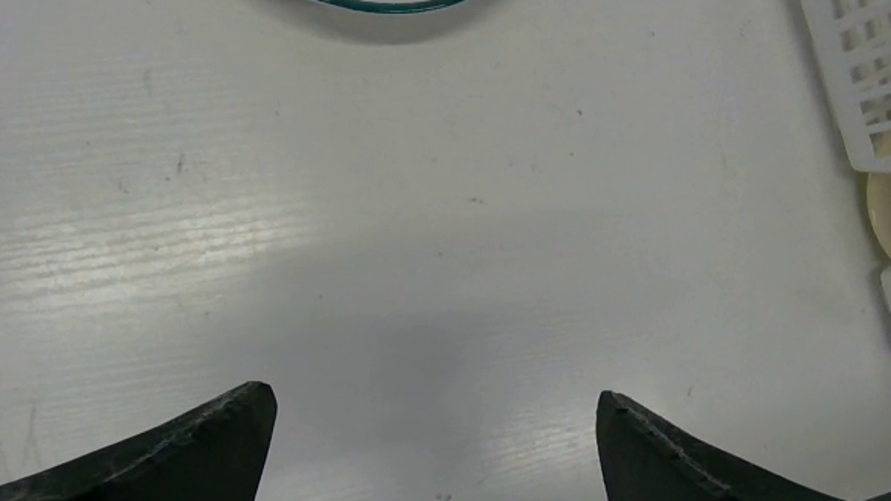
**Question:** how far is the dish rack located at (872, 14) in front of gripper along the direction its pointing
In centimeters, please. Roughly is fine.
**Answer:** Approximately 26 cm.

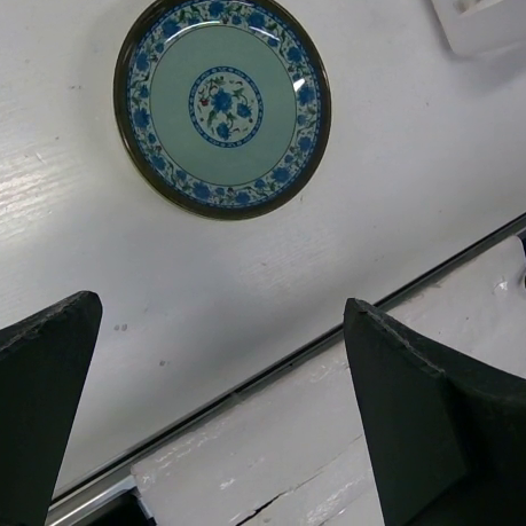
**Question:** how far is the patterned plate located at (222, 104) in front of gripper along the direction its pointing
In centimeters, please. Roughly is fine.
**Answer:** Approximately 19 cm.

